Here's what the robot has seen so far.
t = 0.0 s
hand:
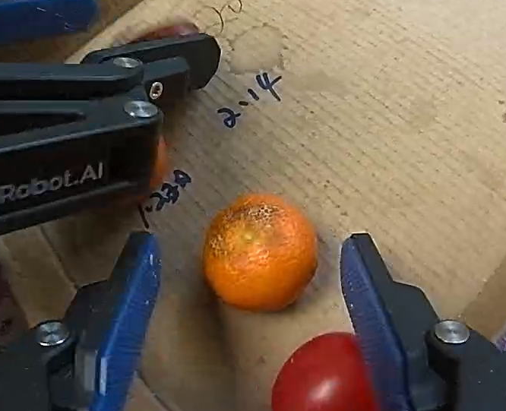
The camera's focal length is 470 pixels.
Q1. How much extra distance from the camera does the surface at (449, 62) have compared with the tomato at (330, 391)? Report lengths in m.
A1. 0.056 metres.

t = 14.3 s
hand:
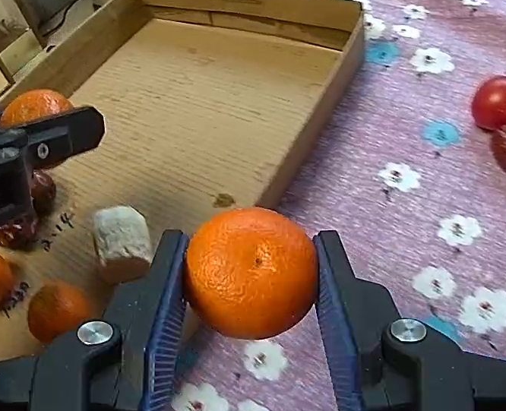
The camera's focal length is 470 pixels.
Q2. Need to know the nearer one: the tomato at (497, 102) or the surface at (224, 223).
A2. The surface at (224, 223).

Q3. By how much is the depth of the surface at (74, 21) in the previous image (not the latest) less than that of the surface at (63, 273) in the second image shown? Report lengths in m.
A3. 0.065 metres.

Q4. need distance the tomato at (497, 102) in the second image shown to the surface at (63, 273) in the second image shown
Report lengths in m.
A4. 0.251 metres.

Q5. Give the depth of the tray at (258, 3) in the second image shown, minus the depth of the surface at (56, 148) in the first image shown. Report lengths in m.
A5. 0.229 metres.

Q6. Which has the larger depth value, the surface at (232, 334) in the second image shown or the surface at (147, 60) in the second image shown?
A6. The surface at (147, 60) in the second image shown.

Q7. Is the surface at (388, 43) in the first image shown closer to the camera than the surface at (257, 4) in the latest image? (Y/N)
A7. Y.

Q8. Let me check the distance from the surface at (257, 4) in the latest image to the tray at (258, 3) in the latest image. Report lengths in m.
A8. 0.001 metres.

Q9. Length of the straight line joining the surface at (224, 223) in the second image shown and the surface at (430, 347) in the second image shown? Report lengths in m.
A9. 0.057 metres.

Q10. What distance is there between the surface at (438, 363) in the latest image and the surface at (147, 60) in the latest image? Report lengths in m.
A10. 0.321 metres.

